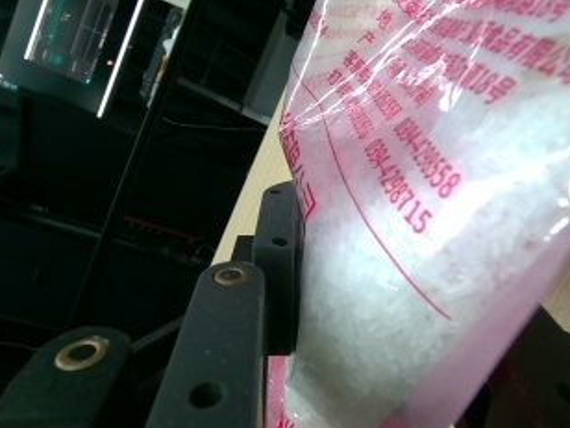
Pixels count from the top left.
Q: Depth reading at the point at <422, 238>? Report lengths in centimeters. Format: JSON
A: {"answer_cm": 6.2}
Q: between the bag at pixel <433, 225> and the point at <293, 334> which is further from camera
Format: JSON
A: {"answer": "point at <293, 334>"}
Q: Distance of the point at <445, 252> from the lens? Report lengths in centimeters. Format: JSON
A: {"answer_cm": 5.9}
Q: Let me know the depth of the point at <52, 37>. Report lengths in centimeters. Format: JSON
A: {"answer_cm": 146.7}
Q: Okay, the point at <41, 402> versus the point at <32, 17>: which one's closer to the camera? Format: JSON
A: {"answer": "point at <41, 402>"}
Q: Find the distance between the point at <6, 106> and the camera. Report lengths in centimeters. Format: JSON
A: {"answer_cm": 184.0}
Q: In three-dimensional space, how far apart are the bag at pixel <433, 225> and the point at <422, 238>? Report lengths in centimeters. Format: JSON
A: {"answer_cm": 0.3}
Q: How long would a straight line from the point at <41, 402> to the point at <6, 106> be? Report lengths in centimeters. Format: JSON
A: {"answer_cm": 220.7}
